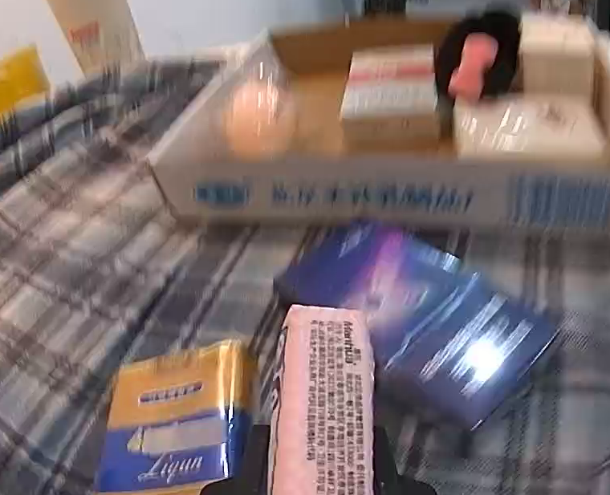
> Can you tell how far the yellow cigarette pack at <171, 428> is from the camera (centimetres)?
14.4
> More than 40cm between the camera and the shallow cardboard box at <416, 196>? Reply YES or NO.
NO
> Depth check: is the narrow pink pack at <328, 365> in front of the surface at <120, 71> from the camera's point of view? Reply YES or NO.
YES
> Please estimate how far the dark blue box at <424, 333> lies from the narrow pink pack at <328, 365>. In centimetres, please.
5.8
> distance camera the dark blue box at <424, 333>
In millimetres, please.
154
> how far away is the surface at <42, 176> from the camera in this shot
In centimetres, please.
33.6
